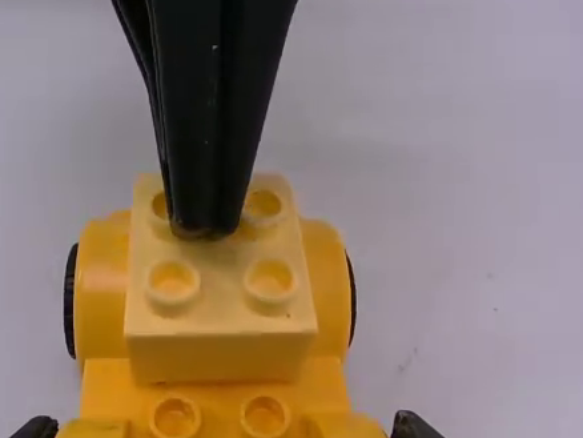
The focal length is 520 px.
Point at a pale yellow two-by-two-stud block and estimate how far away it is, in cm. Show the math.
Location: (221, 313)
Opposite edges: (129, 278), (309, 278)
Apparent size = 309 − 129 = 180 px
Real size ≈ 3.1 cm
Distance = focal length × real size / apparent size = 520 × 3.1 / 180 = 9.0 cm
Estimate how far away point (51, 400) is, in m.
0.118
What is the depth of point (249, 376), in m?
0.095
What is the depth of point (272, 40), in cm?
7.5
